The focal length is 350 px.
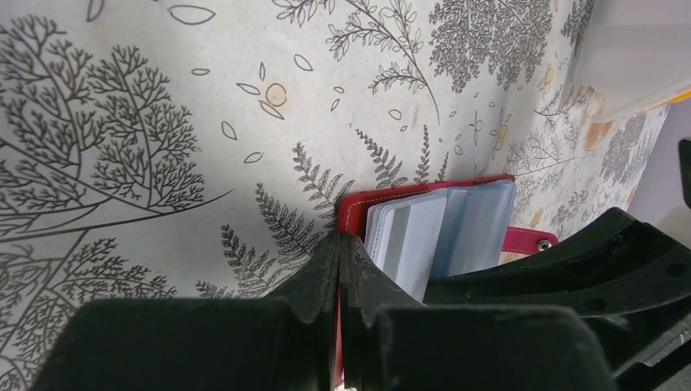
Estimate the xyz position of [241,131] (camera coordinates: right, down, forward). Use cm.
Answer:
(-3.3, -2.1, 10.9)

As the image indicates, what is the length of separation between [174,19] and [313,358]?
0.087 m

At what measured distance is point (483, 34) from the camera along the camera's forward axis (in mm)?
174

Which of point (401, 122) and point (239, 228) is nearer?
point (239, 228)

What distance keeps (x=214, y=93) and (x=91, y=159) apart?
1.39 inches

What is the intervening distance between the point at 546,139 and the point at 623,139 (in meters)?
0.257

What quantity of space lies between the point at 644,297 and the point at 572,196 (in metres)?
0.255

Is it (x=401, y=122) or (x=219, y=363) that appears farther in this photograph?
(x=401, y=122)

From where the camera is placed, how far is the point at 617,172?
478 mm

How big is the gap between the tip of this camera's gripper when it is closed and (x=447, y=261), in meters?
0.093

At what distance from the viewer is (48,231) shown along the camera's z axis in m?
0.085

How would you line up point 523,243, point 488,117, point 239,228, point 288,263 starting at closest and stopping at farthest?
1. point 239,228
2. point 288,263
3. point 488,117
4. point 523,243

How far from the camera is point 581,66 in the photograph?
0.844ft

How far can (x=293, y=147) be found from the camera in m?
0.123

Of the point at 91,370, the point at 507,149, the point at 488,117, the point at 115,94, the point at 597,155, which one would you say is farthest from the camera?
the point at 597,155

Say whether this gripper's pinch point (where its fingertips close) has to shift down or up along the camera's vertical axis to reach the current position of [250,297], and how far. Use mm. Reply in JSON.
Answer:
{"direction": "down", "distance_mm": 19}

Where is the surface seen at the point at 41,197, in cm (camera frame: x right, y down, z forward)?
(-7.2, 0.0, 8.2)

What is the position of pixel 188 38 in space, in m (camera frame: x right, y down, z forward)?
(-0.042, -0.042, 0.091)

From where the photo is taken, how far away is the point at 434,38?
152mm

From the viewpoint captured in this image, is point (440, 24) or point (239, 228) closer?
point (239, 228)

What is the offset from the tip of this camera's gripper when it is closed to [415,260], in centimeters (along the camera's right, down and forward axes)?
(3.8, 1.4, 3.7)

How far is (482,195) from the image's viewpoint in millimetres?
215

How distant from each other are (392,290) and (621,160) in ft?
1.738

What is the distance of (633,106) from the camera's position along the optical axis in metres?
0.236

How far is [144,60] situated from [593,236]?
218 mm

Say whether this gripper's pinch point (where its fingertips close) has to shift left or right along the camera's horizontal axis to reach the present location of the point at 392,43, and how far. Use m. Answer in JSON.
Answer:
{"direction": "right", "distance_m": 0.020}

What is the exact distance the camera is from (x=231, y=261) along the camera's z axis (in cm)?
12.2
